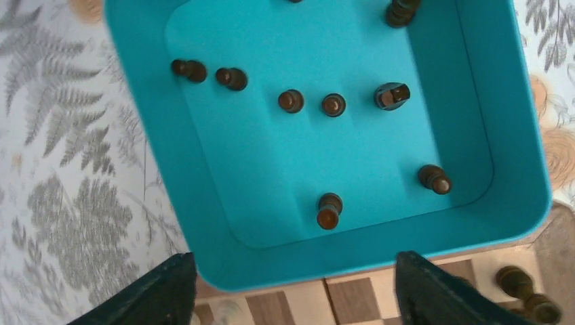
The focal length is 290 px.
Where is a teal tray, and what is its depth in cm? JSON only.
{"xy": [379, 244], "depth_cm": 17.0}
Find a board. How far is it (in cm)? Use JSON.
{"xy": [352, 297], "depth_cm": 19.0}
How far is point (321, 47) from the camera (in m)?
0.189
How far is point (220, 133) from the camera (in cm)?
21.3
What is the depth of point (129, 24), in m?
0.168
